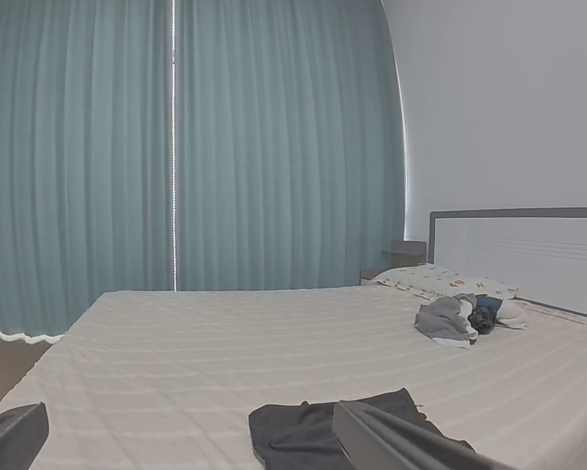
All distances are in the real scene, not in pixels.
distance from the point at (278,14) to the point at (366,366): 2.3 metres
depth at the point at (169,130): 1.8 metres
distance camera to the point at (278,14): 2.1 metres
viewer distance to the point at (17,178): 1.5 metres
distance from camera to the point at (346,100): 2.3 metres
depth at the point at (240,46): 2.0 metres
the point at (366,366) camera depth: 0.8 metres
